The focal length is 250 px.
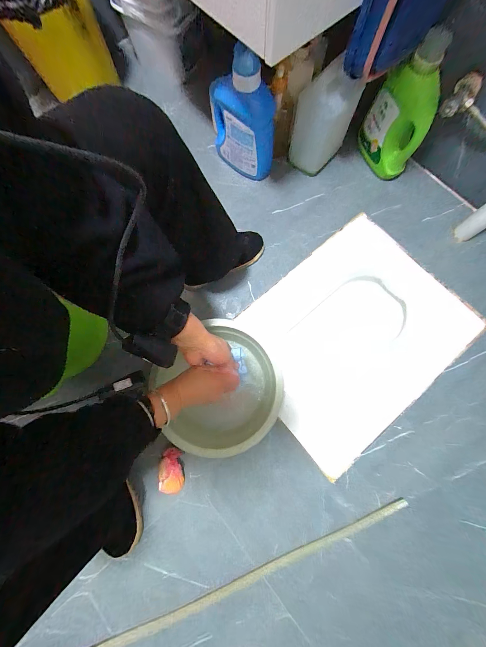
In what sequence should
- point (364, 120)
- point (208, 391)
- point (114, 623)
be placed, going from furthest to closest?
point (364, 120)
point (114, 623)
point (208, 391)

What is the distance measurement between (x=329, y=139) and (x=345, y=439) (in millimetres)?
780

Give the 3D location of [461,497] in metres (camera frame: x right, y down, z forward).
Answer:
(0.488, 0.388, 0.553)

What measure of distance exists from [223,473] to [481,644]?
1.870 feet

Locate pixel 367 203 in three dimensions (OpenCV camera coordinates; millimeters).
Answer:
(365, -352, 727)

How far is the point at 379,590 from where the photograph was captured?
0.52 m

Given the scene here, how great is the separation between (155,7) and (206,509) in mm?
1216

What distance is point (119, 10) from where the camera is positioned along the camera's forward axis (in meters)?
0.66

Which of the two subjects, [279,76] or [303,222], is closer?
[279,76]

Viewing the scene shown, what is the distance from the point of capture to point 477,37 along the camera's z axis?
476 mm

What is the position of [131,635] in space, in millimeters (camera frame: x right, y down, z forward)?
(-220, 617, 490)

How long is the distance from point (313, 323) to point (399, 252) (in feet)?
0.98

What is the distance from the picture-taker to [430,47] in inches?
19.79

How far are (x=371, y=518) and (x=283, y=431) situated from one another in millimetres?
246

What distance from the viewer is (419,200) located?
2.323 ft

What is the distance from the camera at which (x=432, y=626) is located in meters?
0.49

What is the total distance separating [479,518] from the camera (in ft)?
1.78

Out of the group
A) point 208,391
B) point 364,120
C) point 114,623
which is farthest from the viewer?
point 364,120

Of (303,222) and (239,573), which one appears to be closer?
(239,573)

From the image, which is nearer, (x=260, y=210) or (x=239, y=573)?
(x=239, y=573)

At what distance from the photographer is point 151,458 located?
572 mm

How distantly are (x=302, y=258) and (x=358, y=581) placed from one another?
2.470ft

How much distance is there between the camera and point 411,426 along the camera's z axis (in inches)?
23.07
